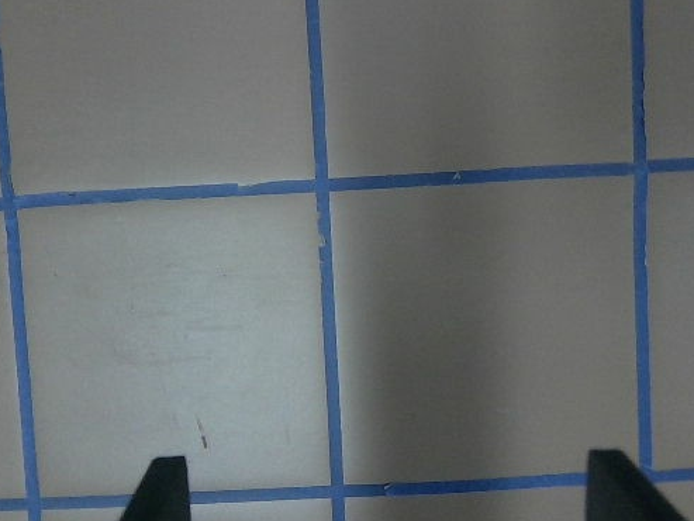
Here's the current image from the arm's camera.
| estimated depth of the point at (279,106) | 0.484 m. |
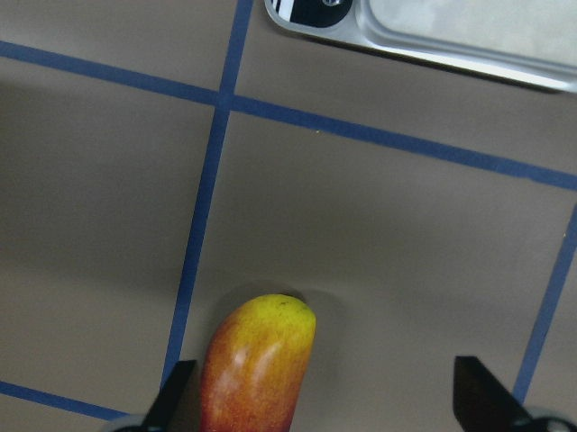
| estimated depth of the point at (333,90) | 0.259 m. |
